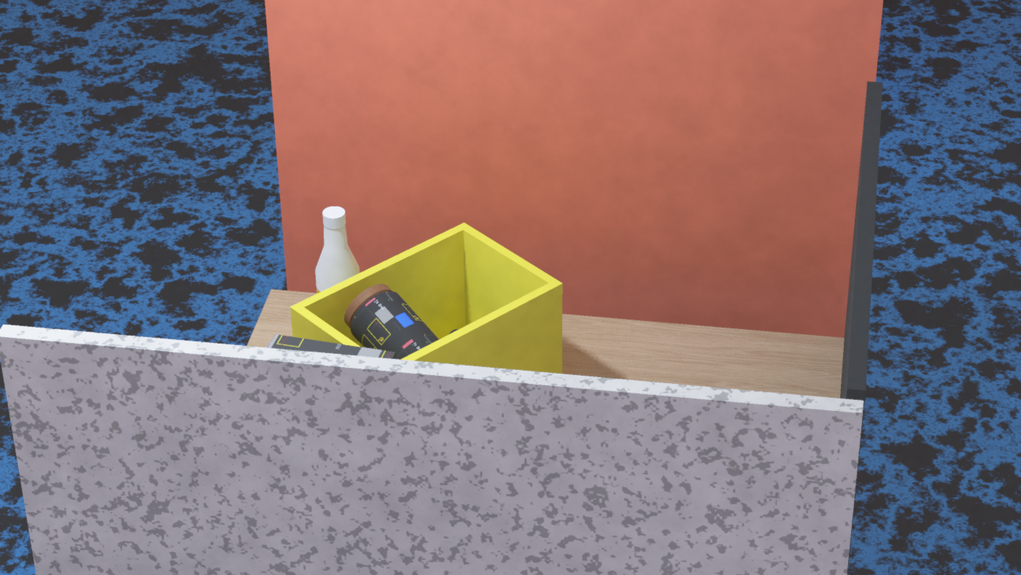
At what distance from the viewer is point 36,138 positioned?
17.089 feet

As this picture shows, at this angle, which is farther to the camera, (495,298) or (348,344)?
(495,298)

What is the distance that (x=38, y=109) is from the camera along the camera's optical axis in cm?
531.7

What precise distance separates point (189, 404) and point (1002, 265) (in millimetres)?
2804

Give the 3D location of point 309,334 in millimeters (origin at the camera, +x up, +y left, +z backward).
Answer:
(-61, 262, -3005)

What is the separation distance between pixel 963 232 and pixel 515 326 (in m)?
2.068

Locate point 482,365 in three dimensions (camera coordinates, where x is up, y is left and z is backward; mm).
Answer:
(-102, 37, -3015)

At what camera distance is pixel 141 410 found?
230.6cm

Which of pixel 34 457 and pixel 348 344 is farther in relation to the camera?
pixel 348 344

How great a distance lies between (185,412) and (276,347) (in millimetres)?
579

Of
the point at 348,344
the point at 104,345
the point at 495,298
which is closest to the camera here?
the point at 104,345

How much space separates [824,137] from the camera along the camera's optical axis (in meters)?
3.201

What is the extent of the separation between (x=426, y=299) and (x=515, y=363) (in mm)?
187

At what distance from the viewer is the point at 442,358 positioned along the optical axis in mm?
2953

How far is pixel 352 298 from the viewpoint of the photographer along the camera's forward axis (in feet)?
10.078

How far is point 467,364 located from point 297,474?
2.284 feet

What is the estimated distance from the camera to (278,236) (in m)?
4.866

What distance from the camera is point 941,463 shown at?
422.3 centimetres

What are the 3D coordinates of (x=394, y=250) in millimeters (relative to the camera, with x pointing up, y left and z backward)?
(55, 173, -3426)

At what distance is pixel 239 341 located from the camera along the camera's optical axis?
455.8cm

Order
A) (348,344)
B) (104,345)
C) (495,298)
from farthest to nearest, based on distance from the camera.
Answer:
(495,298) → (348,344) → (104,345)

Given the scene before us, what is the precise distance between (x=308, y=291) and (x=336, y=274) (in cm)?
38.5

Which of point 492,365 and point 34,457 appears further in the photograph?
point 492,365
